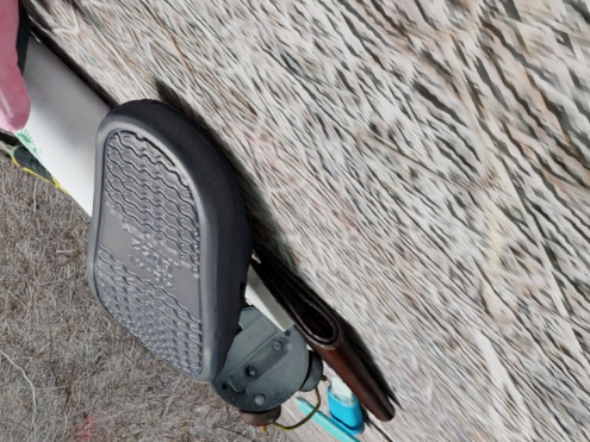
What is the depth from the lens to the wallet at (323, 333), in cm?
70.6
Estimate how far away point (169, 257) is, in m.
0.625
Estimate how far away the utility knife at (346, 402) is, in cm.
89.4
